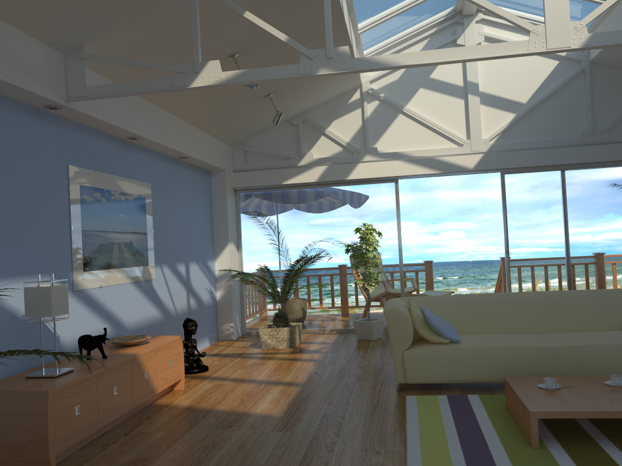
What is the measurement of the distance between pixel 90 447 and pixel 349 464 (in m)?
1.61

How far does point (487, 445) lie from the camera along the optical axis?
317 cm

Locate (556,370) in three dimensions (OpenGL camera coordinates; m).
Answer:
(1.78, -1.00, -4.23)

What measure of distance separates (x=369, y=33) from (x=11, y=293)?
16.5ft

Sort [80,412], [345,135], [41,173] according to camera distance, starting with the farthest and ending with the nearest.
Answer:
1. [345,135]
2. [41,173]
3. [80,412]

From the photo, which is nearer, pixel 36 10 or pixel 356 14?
pixel 36 10

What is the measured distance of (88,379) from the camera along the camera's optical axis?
11.3 ft

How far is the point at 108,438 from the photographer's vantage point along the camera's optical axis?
3656 mm

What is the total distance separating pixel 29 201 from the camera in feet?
12.6

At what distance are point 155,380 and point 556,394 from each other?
2.77m

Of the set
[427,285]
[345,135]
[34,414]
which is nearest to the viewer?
[34,414]

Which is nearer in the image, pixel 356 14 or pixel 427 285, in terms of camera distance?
pixel 356 14

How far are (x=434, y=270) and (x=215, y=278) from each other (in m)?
7.65

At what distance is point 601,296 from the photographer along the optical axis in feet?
16.0

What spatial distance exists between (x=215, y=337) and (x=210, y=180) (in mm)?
2024

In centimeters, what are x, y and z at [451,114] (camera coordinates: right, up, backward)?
(181, 152, -748)

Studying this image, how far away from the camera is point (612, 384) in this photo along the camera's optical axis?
138 inches

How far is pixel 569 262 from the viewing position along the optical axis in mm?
7197

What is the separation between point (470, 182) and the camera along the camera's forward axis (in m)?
13.8

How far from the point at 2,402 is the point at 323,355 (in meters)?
3.53

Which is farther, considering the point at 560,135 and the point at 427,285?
the point at 427,285

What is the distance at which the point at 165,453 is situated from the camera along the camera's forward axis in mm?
3327

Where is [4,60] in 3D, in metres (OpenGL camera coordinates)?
(-1.78, 1.00, -3.37)
